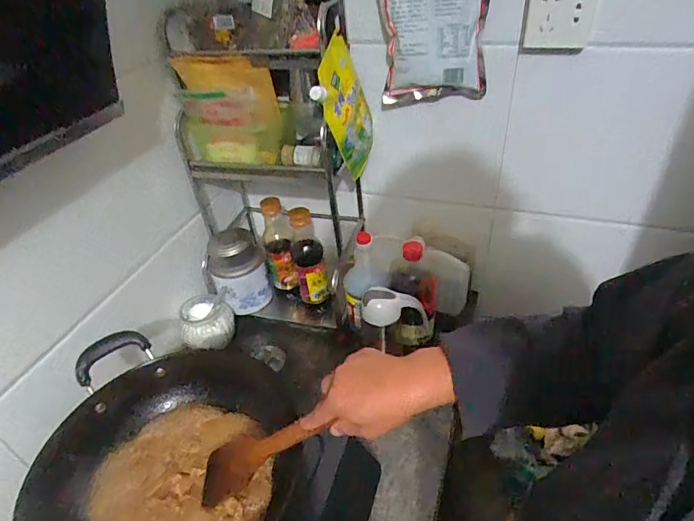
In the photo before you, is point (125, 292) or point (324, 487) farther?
point (125, 292)

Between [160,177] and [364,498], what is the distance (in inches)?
25.83

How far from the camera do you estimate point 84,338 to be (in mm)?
810

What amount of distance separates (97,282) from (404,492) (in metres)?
0.65

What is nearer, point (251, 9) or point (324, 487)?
point (324, 487)

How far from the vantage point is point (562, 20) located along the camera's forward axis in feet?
2.11

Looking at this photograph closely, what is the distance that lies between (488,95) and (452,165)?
167 millimetres

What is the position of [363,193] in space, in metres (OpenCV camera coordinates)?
(0.035, -0.143, 0.960)

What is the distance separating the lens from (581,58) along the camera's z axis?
69.5 centimetres

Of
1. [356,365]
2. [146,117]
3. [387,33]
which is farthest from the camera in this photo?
[146,117]

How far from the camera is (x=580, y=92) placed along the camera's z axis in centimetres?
77.4

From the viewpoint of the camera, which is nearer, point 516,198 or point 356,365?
point 356,365

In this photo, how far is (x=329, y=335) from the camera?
90.7 centimetres

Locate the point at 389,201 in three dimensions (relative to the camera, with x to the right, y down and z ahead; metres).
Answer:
(0.091, -0.126, 0.966)

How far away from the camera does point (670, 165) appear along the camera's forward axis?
0.77 metres

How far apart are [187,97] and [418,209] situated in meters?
0.50

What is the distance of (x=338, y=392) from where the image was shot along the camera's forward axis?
455mm

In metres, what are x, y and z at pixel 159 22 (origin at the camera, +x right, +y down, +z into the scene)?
(-0.304, -0.386, 0.735)

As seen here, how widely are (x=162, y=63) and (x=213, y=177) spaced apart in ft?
0.68

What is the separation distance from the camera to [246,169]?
819 millimetres

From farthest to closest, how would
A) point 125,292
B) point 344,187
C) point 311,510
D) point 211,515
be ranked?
1. point 344,187
2. point 125,292
3. point 311,510
4. point 211,515

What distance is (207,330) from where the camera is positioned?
2.896 feet

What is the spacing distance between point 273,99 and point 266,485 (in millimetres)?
614
